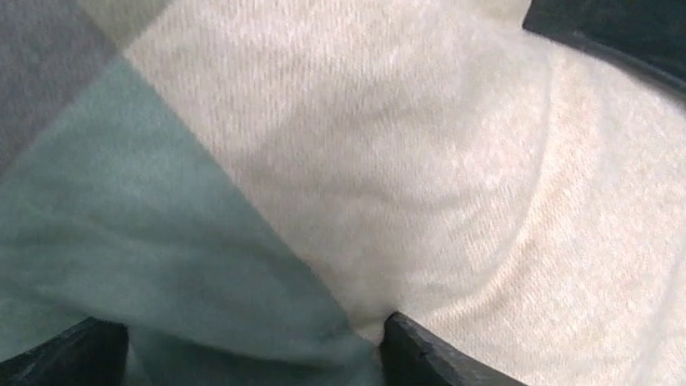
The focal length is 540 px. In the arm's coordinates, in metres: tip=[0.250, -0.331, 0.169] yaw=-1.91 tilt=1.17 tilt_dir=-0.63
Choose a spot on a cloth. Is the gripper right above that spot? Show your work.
Cloth: at (236, 151)
Spot straight below the gripper: (251, 318)
Offset right in the picture ≈ -0.021 m
Offset up in the picture ≈ 0.035 m
Picture right, in the arm's axes = (cos(yaw), sin(yaw)) = (cos(-1.91), sin(-1.91)) = (-0.333, -0.943)
Picture up, in the arm's axes = (-sin(yaw), cos(yaw)) = (0.943, -0.333)
Move = offset right · picture right + offset up · picture up = -0.021 · (-0.333, -0.943) + 0.035 · (0.943, -0.333) = (0.040, 0.008) m
Target = tip + move = (0.250, -0.331) + (0.040, 0.008) = (0.290, -0.323) m
Length of the move = √(0.040² + 0.008²) = 0.041 m
Lined up (within 0.02 m)? 0.041 ≥ 0.02, so no
